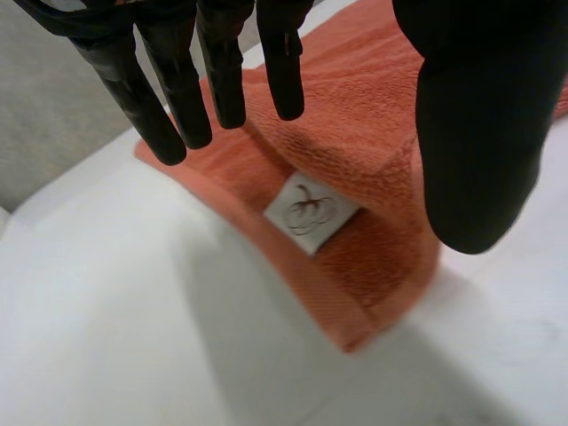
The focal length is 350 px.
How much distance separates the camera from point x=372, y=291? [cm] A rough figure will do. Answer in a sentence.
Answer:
Relative to the camera, point x=372, y=291 sits at a depth of 14 cm.
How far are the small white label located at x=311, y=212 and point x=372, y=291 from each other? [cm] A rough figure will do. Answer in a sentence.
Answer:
The real-world distance between the small white label located at x=311, y=212 and point x=372, y=291 is approximately 6 cm.
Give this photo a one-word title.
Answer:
Towel
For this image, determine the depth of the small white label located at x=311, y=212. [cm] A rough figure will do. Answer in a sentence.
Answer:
From where the picture was taken, the small white label located at x=311, y=212 is about 18 cm away.
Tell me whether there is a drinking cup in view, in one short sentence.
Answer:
No, there is no drinking cup in view.
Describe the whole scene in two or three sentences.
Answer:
An orange-red cloth with a towel-like texture lies folded on a smooth white surface, with a small white tag bearing a dark pumpkin-like outline near its corner. Black fingers of a robotic hand or gripper reach in from the top of the view. A plain grey area is visible in the upper left.
